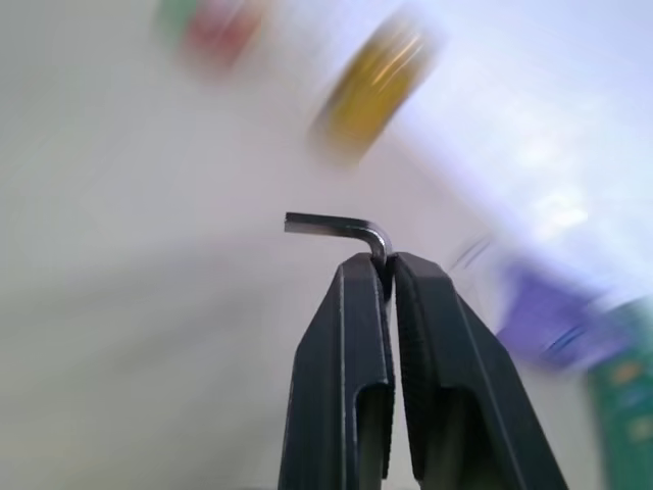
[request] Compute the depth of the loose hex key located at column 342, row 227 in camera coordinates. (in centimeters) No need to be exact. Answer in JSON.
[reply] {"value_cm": 10}
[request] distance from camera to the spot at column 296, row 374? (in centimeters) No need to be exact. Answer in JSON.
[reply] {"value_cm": 6}
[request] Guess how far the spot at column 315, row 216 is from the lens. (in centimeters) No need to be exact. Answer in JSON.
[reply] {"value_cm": 10}
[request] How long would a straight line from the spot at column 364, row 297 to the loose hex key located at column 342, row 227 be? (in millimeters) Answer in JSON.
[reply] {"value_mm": 31}
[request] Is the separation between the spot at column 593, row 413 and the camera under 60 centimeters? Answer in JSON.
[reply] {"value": true}
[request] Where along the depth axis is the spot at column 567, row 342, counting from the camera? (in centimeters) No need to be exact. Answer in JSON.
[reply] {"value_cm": 32}
